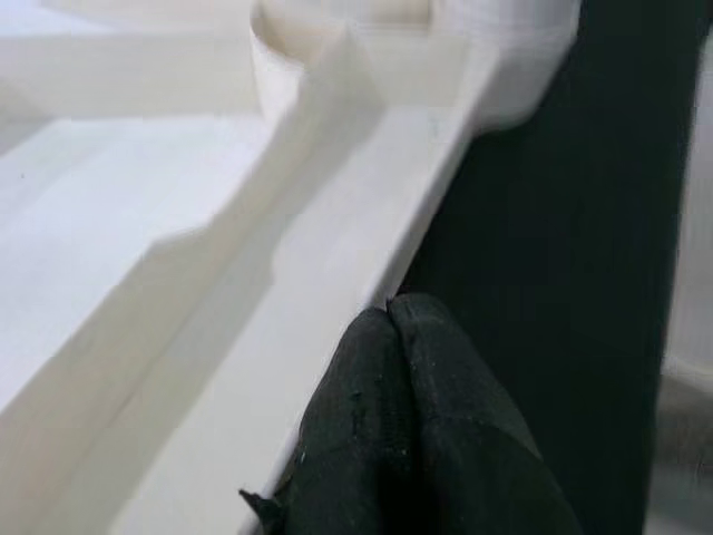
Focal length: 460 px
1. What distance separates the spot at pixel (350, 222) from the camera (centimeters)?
19.5 cm
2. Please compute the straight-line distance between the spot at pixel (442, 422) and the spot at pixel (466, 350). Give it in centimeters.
1.7 cm
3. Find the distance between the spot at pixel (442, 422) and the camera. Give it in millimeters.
60 mm
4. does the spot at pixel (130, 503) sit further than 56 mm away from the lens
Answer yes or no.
yes
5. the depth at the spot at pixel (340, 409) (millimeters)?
64 mm
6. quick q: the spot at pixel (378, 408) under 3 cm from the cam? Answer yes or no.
no
